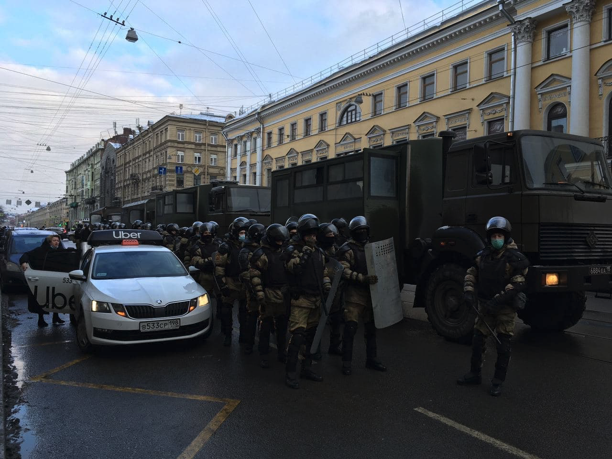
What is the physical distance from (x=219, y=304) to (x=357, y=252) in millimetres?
2605

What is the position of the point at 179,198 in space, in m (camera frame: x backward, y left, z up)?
(-19.64, 5.10, 1.26)

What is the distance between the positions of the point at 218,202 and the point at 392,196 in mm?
9010

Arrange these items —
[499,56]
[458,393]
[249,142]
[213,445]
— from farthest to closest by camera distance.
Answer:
1. [249,142]
2. [499,56]
3. [458,393]
4. [213,445]

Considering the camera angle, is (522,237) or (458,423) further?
(522,237)

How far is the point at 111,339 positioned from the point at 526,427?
4.68 metres

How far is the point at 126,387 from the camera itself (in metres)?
5.10

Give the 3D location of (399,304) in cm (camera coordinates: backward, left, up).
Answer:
(-614, -118, -95)

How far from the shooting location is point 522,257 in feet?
16.1

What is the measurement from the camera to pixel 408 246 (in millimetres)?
8445

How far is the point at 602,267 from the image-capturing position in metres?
6.36

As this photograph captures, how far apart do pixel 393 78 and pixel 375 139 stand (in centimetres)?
353

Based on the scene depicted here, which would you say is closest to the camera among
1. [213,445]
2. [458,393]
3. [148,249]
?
[213,445]

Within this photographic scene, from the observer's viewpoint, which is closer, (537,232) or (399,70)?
(537,232)

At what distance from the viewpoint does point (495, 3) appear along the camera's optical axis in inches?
839

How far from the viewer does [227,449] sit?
3.66 metres

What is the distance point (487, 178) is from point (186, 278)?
4598 millimetres

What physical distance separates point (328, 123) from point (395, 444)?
99.7 feet

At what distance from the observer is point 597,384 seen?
5188mm

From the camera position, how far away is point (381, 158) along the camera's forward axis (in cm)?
871

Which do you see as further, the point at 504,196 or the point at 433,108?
the point at 433,108

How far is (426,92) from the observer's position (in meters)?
25.4

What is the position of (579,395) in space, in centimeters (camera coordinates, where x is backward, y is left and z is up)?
(-486, -271, -165)
